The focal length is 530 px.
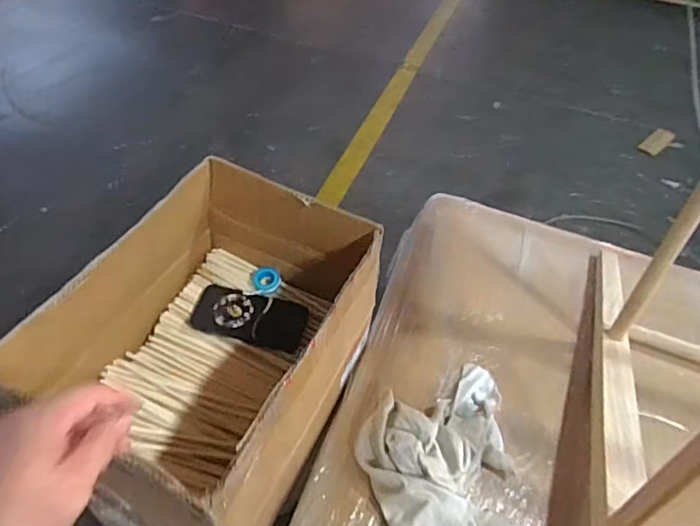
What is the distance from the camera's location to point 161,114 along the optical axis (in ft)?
7.747

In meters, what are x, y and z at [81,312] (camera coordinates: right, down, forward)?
(-0.323, 0.058, 0.621)

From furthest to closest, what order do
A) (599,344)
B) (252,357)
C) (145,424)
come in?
1. (599,344)
2. (252,357)
3. (145,424)

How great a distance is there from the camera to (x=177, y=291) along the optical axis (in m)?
0.832

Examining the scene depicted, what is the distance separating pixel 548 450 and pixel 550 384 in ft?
0.369

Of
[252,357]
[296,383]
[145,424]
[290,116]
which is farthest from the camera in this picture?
[290,116]

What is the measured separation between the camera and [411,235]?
42.67 inches

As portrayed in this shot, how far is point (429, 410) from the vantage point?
77.6 centimetres

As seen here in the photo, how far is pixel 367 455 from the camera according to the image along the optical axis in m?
0.714

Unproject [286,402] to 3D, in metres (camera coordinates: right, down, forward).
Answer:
(-0.067, 0.141, 0.546)

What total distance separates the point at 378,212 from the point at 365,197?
0.561 feet

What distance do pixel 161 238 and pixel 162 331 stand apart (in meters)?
0.156

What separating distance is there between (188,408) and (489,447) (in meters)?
0.413

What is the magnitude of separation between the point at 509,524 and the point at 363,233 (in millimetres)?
402

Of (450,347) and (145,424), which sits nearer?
(145,424)

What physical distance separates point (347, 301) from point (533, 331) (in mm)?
413

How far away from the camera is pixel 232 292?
82.2 cm

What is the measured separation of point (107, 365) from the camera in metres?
0.741

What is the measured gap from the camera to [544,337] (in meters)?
0.912

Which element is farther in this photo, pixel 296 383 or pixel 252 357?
pixel 252 357

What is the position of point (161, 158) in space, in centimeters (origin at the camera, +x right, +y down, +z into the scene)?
(-83.8, -46.3, 229.3)

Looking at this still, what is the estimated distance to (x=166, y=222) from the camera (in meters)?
0.719

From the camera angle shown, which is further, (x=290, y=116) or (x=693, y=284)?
(x=290, y=116)
